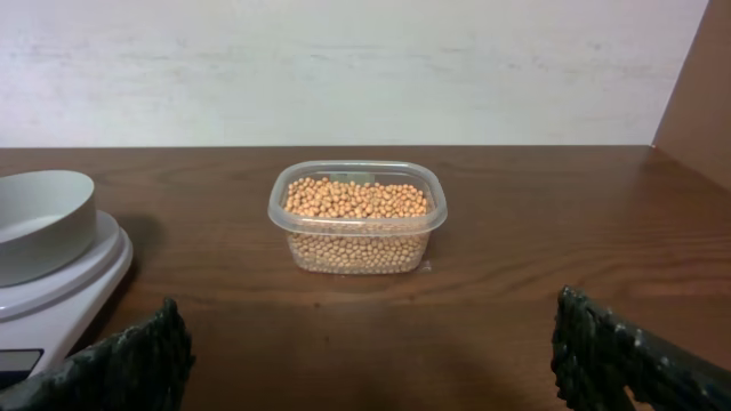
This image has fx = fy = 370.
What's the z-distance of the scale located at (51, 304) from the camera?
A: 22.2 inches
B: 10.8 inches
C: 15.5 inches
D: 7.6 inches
B
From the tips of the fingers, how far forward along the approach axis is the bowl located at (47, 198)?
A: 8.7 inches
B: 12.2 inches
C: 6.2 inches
A
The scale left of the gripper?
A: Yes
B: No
A
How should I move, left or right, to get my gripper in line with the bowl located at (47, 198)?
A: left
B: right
A
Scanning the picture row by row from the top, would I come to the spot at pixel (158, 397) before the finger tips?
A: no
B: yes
A
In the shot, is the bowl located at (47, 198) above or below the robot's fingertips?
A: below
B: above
B
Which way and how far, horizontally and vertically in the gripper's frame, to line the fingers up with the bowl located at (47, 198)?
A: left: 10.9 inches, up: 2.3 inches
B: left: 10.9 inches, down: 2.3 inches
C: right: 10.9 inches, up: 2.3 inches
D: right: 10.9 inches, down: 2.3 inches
B
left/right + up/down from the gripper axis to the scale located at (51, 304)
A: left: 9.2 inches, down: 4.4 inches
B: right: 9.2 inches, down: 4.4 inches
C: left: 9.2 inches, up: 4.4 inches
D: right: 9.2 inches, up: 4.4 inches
A
